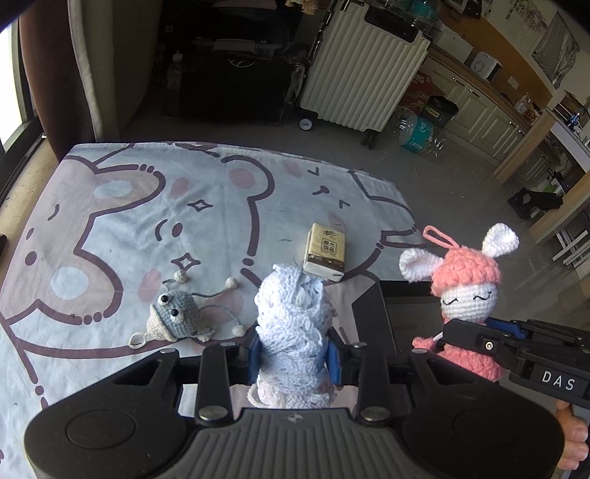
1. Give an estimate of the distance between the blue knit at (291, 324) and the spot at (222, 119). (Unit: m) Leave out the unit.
0.866
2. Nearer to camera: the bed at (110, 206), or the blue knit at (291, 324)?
blue knit
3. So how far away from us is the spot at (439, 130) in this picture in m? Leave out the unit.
1.051
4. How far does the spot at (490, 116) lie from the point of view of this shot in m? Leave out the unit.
1.324
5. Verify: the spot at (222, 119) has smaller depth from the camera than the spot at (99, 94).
No.
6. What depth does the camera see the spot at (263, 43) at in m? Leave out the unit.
0.635
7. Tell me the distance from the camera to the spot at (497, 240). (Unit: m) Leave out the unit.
0.159
